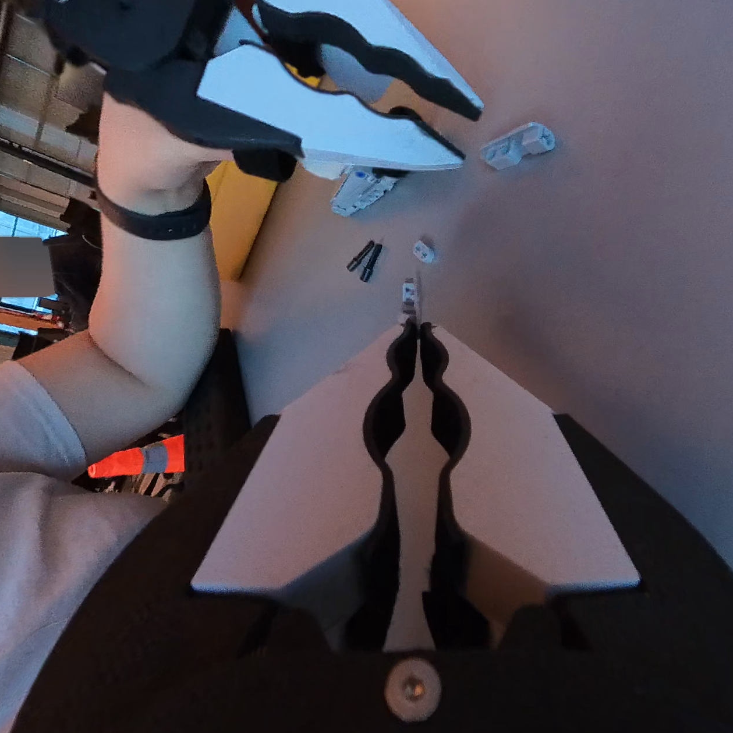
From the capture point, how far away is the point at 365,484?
0.264ft

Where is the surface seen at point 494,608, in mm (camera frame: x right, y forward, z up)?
(20, 70, -37)

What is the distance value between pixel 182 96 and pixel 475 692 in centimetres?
20.4

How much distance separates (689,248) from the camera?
0.122 m

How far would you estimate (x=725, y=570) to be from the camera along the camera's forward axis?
60 millimetres

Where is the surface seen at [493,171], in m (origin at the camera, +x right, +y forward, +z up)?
(0.059, 0.205, 0.088)

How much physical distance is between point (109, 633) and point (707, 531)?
0.400 feet

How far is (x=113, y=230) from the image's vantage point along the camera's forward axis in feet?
1.058

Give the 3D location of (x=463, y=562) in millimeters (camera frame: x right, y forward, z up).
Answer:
(15, 70, -29)

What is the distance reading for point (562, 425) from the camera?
8.8cm

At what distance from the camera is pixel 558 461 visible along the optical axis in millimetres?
80

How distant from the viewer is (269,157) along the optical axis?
21.5 cm

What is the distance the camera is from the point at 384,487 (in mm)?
80

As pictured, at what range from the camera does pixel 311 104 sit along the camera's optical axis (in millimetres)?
181
